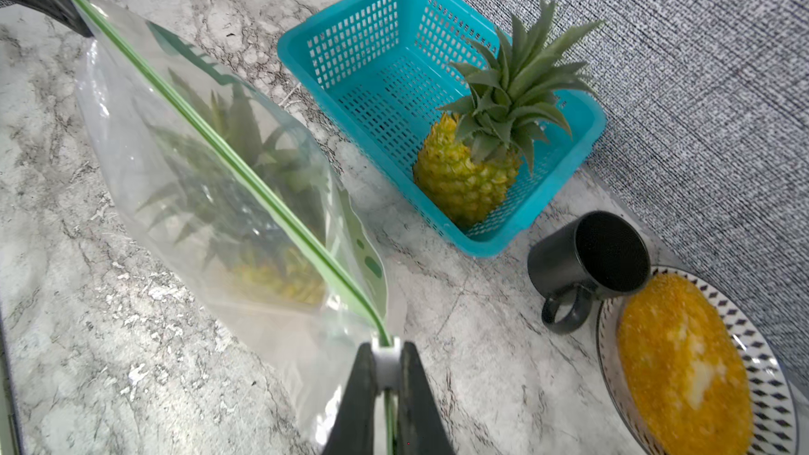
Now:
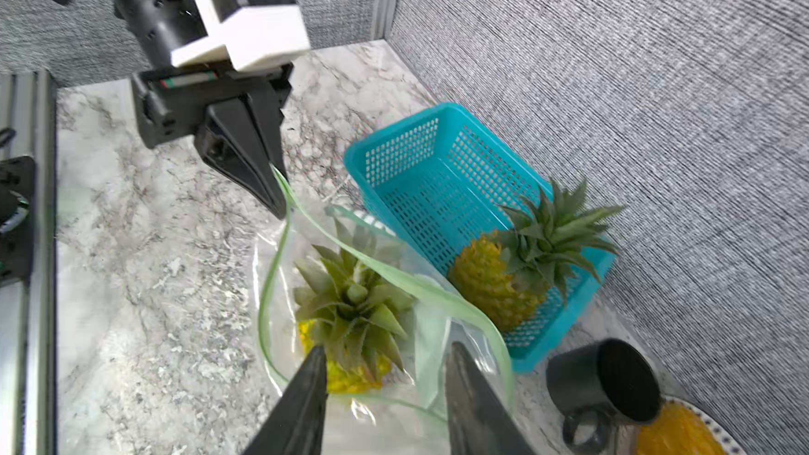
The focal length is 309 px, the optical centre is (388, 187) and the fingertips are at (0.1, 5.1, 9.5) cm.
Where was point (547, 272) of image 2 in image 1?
[504, 131]
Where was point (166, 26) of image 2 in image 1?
out of view
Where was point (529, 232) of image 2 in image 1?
[477, 78]
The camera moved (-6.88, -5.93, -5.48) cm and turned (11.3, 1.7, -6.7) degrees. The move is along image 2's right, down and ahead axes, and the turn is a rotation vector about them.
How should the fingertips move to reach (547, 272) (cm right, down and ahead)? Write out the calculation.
In image 1: (504, 131)
Lens distortion: small, but non-square pixels can throw off triangulation
Depth ≈ 29.5 cm
Right of the camera ≈ 15.2 cm
Down from the camera ≈ 7.6 cm
Offset = (right, down, depth) - fingertips = (15.2, 7.6, 29.5) - (0.1, 5.1, 9.5) = (15.1, 2.5, 20.0) cm
Between the fingers? no
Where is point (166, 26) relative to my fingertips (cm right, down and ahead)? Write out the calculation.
In image 1: out of view, so can't triangulate
Depth ≈ 20.5 cm
Right of the camera ≈ -14.7 cm
Down from the camera ≈ -9.9 cm
Offset = (right, down, depth) - fingertips = (-14.7, -9.9, 20.5) - (0.1, 5.1, 9.5) = (-14.8, -15.0, 11.0) cm
Between the fingers? no
